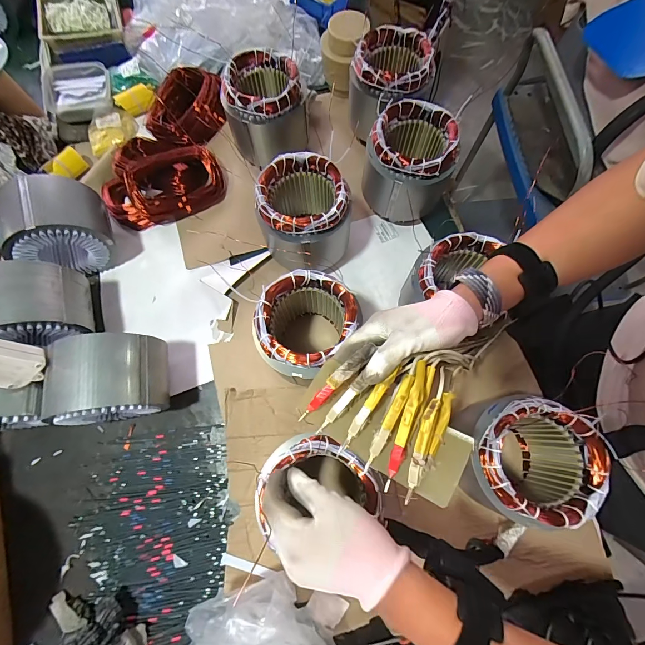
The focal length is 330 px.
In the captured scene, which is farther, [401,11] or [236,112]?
[401,11]

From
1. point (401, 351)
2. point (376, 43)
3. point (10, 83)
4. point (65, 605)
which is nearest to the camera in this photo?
point (401, 351)

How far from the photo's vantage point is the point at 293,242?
52.5 centimetres

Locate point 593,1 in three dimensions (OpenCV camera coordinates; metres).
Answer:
(0.619, -0.734, 0.762)

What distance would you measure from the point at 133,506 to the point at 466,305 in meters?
0.577

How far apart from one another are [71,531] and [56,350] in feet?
0.983

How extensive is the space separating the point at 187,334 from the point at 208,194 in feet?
0.956

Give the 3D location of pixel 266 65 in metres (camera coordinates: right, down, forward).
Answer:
(-0.108, -0.490, 0.635)

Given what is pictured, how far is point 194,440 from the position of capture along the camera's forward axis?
565 mm

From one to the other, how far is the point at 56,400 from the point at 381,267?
556 millimetres

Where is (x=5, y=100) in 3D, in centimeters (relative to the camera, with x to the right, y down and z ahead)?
(-68.6, -47.9, 72.1)

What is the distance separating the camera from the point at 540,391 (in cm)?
57.2

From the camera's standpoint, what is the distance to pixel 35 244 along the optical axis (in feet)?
1.781

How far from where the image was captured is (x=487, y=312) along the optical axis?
35.0 centimetres

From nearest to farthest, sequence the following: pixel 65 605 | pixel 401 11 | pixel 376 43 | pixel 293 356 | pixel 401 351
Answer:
pixel 401 351 → pixel 293 356 → pixel 65 605 → pixel 376 43 → pixel 401 11

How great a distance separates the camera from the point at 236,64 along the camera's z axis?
61.1cm

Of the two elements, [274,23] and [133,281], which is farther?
[274,23]

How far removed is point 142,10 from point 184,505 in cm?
111.5

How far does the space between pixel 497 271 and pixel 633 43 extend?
2.643 feet

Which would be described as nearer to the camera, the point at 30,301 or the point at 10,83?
the point at 30,301

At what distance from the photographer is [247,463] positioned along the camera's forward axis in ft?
1.793

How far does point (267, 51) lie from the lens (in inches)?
24.13

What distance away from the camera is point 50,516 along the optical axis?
0.534m
